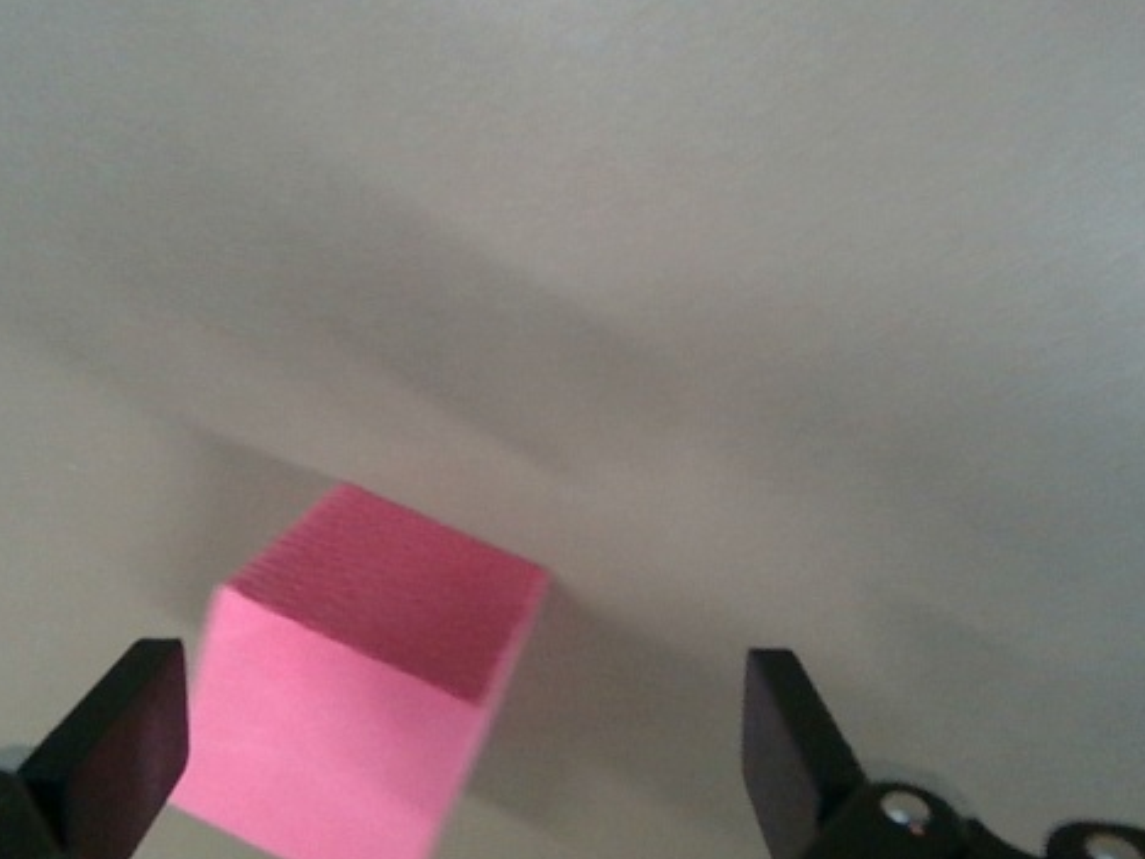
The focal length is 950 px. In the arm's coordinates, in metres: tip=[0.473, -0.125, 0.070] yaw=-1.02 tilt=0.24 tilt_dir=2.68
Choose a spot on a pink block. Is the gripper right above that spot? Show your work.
Pink block: pixel (363, 644)
Where the gripper would land: (549, 520)
Error right in the picture ≈ -0.028 m
Error up in the picture ≈ -0.005 m
Picture right, in the arm's axes = (cos(yaw), sin(yaw)) = (cos(-1.02), sin(-1.02)) = (0.523, -0.852)
Picture up, in the arm's axes = (-sin(yaw), cos(yaw)) = (0.852, 0.523)
Move = error right × picture right + error up × picture up = -0.028 × (0.523, -0.852) + (-0.005) × (0.852, 0.523) = (-0.019, 0.021) m
Target = tip + move = (0.473, -0.125) + (-0.019, 0.021) = (0.454, -0.104) m
Length of the move = √((-0.019)² + 0.021²) = 0.028 m
Lined up (within 0.02 m)? 0.028 ≥ 0.02, so no
